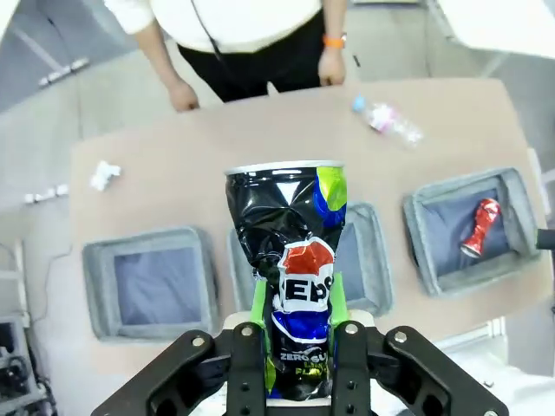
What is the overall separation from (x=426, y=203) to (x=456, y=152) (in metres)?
0.157

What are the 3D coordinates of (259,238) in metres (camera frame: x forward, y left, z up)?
(0.110, 0.007, -0.009)

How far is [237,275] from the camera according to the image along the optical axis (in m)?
0.569

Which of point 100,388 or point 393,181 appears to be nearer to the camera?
point 393,181

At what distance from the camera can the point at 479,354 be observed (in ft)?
2.192

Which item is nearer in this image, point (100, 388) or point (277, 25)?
point (277, 25)

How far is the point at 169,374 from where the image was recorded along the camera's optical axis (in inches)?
3.44

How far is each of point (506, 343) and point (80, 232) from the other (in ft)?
3.926

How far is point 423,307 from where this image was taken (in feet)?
1.968

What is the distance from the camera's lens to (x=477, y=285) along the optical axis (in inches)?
20.56

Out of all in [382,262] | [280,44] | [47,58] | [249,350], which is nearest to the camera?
[249,350]

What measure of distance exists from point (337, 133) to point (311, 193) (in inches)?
23.71

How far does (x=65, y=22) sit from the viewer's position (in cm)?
187.7

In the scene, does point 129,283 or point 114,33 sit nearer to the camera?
point 129,283

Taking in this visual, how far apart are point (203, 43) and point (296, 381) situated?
2.205 ft

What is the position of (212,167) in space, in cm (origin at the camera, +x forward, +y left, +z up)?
(68.0, 15.2, 9.8)

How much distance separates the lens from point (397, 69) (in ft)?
5.309

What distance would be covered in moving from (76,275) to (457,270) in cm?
187.7

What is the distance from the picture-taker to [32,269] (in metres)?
1.600

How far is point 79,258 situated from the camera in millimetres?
671

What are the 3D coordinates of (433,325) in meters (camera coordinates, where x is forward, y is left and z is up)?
(0.591, -0.326, -0.243)

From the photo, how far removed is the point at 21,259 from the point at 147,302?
1772mm

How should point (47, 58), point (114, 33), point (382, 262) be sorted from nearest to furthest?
point (382, 262), point (47, 58), point (114, 33)
